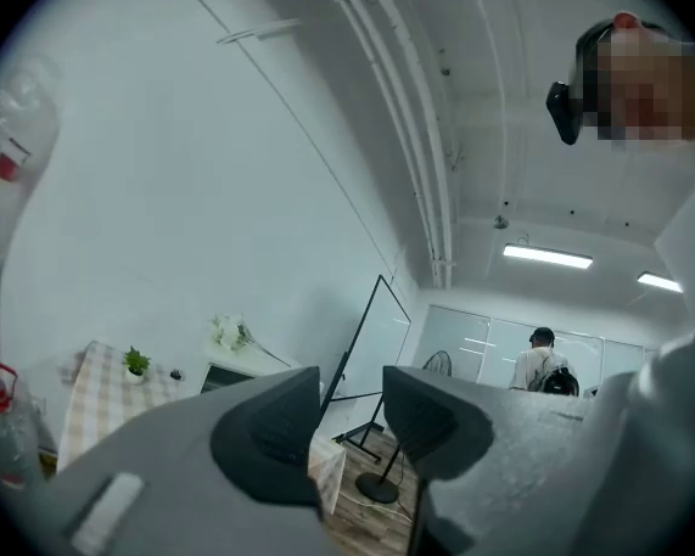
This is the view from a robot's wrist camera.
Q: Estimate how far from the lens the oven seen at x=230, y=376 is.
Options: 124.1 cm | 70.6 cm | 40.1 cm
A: 40.1 cm
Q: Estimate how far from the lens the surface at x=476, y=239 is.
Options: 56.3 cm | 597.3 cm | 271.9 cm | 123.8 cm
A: 271.9 cm
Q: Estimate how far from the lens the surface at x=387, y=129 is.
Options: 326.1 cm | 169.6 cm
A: 169.6 cm
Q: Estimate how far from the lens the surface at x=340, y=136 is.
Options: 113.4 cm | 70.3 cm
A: 113.4 cm
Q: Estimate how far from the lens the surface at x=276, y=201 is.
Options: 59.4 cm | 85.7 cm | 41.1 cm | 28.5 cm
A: 85.7 cm
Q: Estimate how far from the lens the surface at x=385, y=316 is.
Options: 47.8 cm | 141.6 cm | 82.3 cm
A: 141.6 cm
